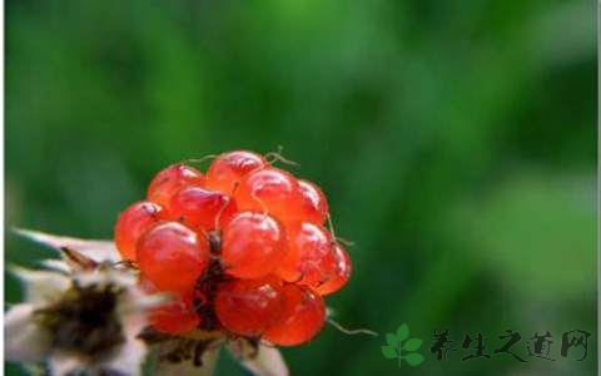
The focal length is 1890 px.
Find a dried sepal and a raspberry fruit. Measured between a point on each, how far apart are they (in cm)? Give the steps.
Dried sepal: at (75, 245), depth ≈ 10.5 cm
Raspberry fruit: at (236, 251), depth ≈ 10.3 cm
Offset in the image plane ≈ 0.9 cm
Depth offset = 10.5 - 10.3 = 0.2 cm
Straight-line distance = √(offset in the image plane² + depth offset²) = √(0.9² + 0.2²) = 0.9 cm
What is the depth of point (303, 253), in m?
0.11
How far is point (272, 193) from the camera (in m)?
0.11
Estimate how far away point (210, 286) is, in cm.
10.4
